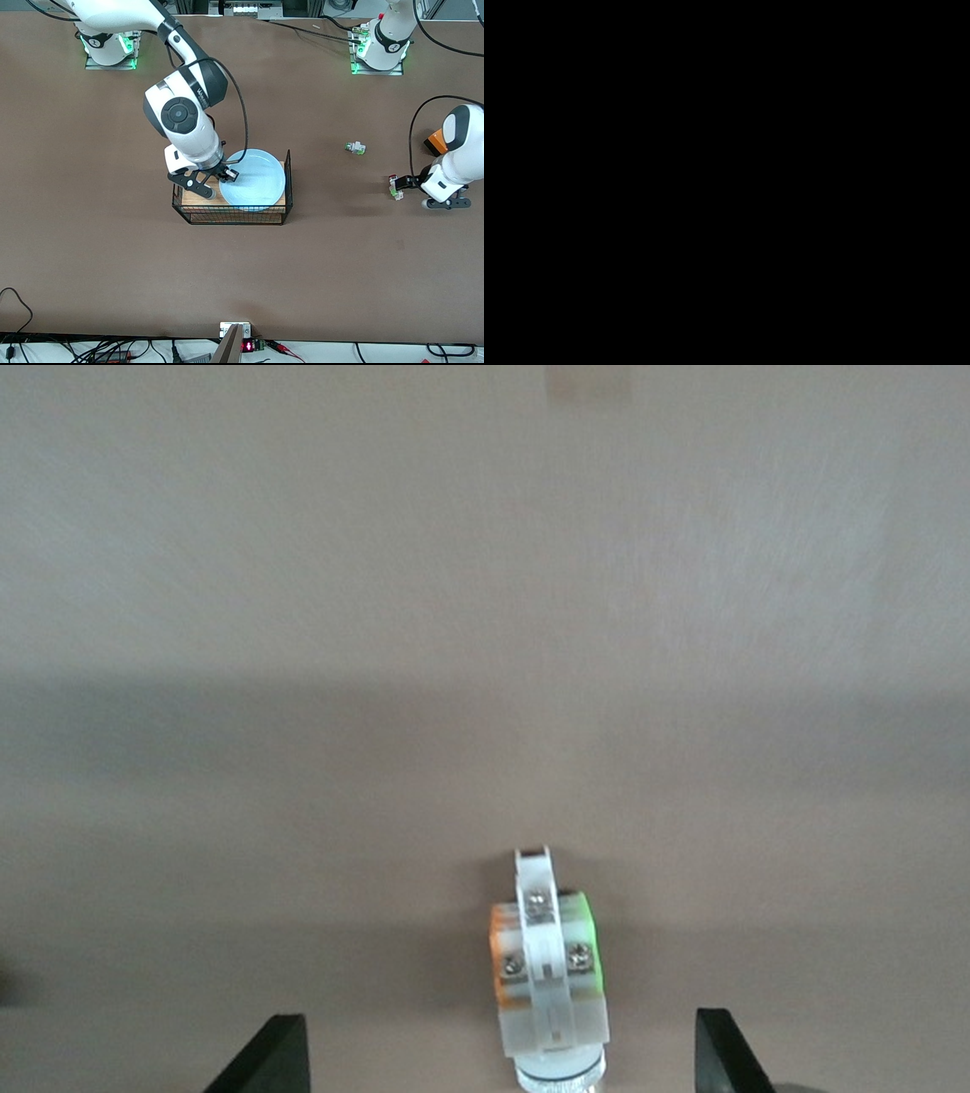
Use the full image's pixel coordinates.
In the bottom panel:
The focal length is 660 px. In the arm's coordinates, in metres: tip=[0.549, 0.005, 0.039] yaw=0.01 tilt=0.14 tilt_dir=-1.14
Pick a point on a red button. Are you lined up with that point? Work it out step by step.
Red button: at (545, 995)
Where the gripper would land: (505, 995)
Error right in the picture ≈ 0.011 m
Error up in the picture ≈ 0.000 m
Picture right, in the arm's axes = (cos(yaw), sin(yaw)) = (cos(0.01), sin(0.01)) = (1.000, 0.010)
Picture up, in the arm's axes = (-sin(yaw), cos(yaw)) = (-0.010, 1.000)
Move = error right × picture right + error up × picture up = 0.011 × (1.000, 0.010) + 0.000 × (-0.010, 1.000) = (0.011, 0.000) m
Target = tip + move = (0.549, 0.005) + (0.011, 0.000) = (0.560, 0.005) m
Distance to move = √(0.011² + 0.000²) = 0.011 m
Lined up (within 0.02 m)? 0.011 < 0.02, so yes
